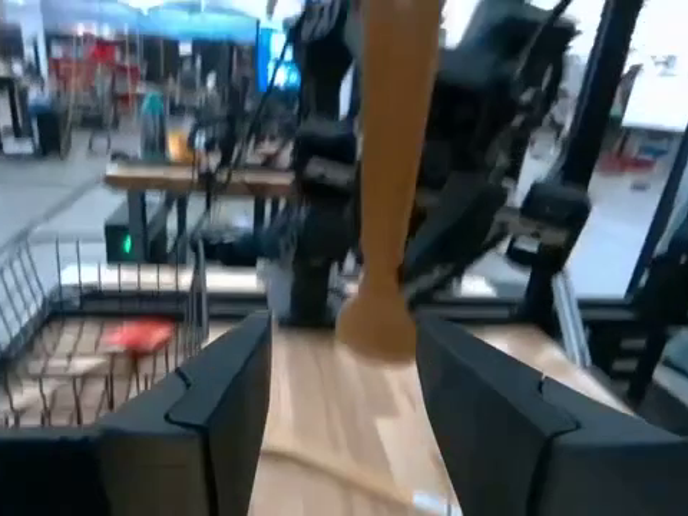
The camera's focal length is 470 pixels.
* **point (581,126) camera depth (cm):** 68
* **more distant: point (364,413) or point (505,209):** point (364,413)
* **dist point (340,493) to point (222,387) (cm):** 39
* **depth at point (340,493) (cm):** 41
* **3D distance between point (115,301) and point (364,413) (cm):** 40
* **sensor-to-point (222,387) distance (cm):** 7
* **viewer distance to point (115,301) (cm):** 66
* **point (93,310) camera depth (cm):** 63
